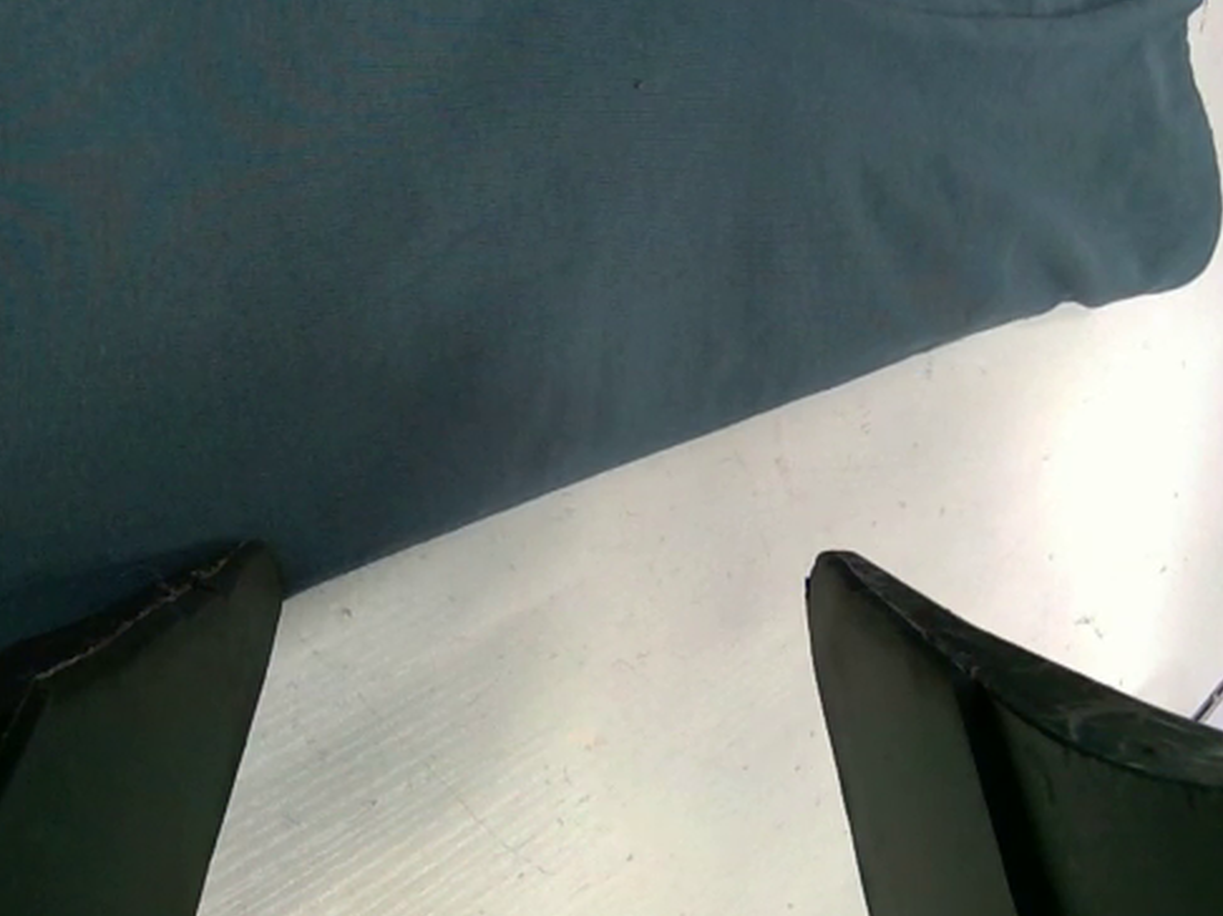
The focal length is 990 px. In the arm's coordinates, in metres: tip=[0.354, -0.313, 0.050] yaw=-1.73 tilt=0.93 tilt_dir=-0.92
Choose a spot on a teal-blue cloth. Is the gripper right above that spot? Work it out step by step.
Teal-blue cloth: pixel (323, 200)
Going straight down, the gripper lands at: (431, 527)
Offset right in the image ~ -0.018 m
Offset up in the image ~ 0.054 m
Image right, in the arm's axes = (cos(yaw), sin(yaw)) = (cos(-1.73), sin(-1.73)) = (-0.159, -0.987)
Image up, in the arm's axes = (-sin(yaw), cos(yaw)) = (0.987, -0.159)
Move = offset right * image right + offset up * image up = -0.018 * (-0.159, -0.987) + 0.054 * (0.987, -0.159) = (0.056, 0.009) m
Goal = tip + move = (0.354, -0.313) + (0.056, 0.009) = (0.410, -0.304) m
Distance to move = sqrt(0.056**2 + 0.009**2) = 0.057 m
Lined up (within 0.02 m)? 0.057 >= 0.02, so no
